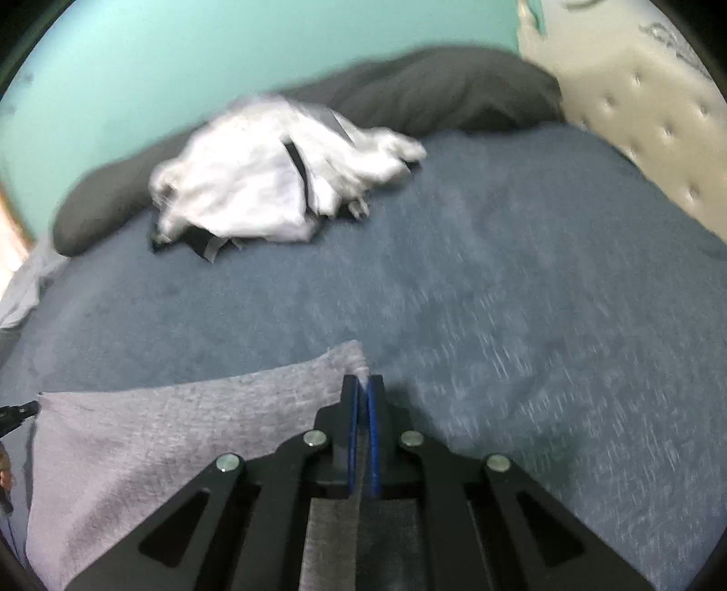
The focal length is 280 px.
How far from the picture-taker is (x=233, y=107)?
1.470ft

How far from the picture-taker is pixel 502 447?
136 mm

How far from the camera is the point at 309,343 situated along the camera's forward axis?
0.214 metres

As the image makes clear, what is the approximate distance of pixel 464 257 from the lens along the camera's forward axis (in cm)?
25.3

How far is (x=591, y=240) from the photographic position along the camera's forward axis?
238mm

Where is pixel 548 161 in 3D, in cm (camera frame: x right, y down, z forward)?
(36.5, -29.9, 40.0)

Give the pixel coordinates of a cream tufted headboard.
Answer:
(635, 104)

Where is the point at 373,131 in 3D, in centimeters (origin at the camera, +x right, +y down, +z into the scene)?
(2.3, -40.0, 52.2)

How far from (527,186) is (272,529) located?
0.466m

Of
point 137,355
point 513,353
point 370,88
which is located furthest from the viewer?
point 370,88

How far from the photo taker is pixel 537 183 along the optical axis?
0.345 meters

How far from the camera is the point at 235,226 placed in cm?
33.7

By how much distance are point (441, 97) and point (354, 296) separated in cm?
57.1

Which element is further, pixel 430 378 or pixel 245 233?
pixel 245 233

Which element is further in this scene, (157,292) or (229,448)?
(157,292)

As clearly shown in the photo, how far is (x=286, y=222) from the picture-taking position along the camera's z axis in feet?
1.091

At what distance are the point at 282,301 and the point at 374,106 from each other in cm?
52.4

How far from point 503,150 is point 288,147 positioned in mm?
420
